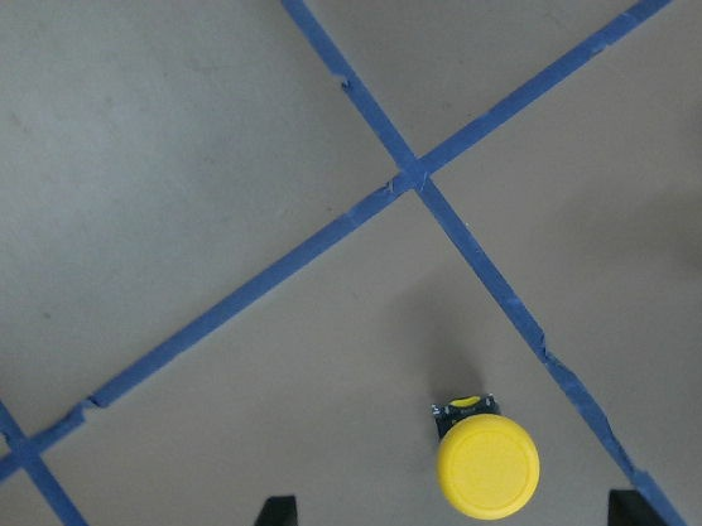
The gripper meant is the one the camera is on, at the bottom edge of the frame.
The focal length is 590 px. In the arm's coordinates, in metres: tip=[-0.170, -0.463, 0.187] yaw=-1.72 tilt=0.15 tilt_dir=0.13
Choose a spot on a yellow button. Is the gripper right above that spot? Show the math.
Yellow button: pixel (489, 463)
Where the gripper would land: (444, 440)
Offset right in the image: about 0.020 m
Offset up in the image: about -0.010 m
Image right, in the arm's axes = (cos(yaw), sin(yaw)) = (cos(-1.72), sin(-1.72)) = (-0.149, -0.989)
Image up, in the arm's axes = (-sin(yaw), cos(yaw)) = (0.989, -0.149)
Move = offset right * image right + offset up * image up = 0.020 * (-0.149, -0.989) + (-0.010) * (0.989, -0.149) = (-0.013, -0.018) m
New position = tip + move = (-0.170, -0.463) + (-0.013, -0.018) = (-0.183, -0.481) m
Length of the move = sqrt((-0.013)^2 + (-0.018)^2) = 0.022 m
Lined up (within 0.02 m)? 0.022 >= 0.02, so no
